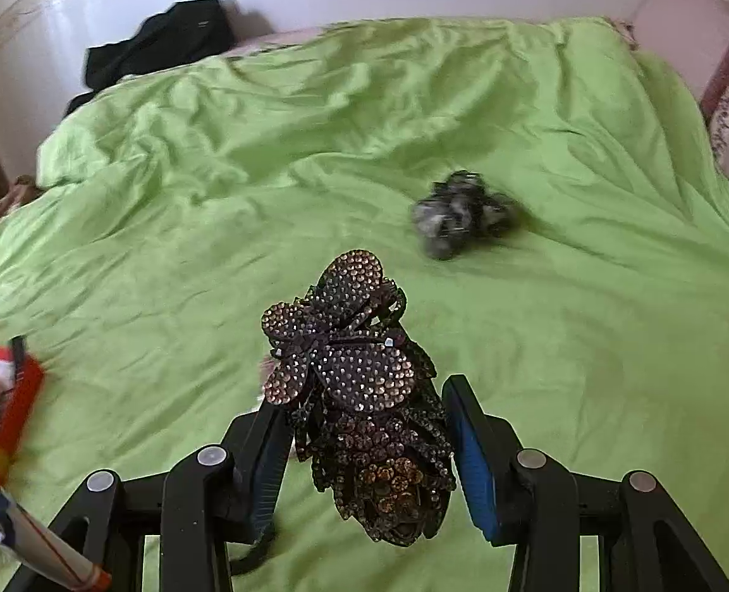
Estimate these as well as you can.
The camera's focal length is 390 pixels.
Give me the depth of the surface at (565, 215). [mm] 350 millimeters
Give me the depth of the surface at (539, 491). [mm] 65 millimeters
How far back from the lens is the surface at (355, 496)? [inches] 4 inches
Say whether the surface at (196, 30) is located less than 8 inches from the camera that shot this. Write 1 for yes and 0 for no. 0
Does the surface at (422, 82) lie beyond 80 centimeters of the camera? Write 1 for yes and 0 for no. 0
